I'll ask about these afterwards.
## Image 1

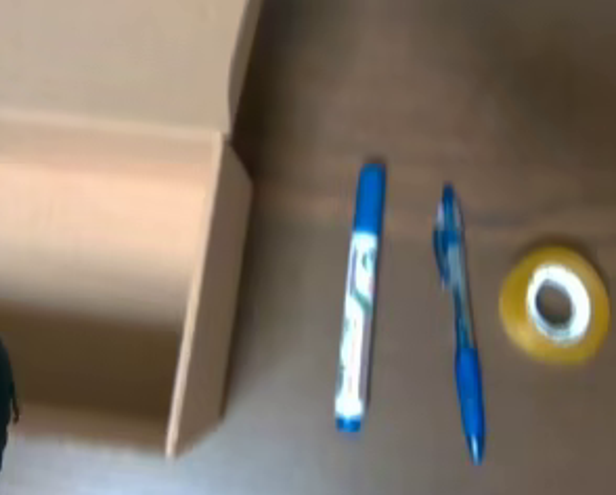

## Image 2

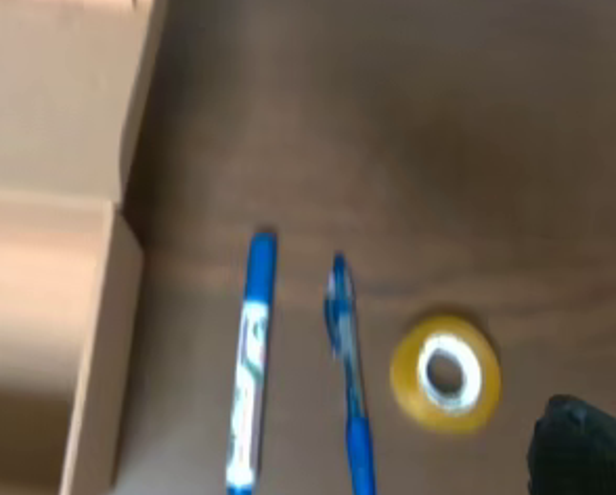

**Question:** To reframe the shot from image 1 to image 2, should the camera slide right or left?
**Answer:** right

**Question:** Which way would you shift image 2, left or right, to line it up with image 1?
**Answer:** right

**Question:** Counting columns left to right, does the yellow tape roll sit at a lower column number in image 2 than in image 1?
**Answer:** yes

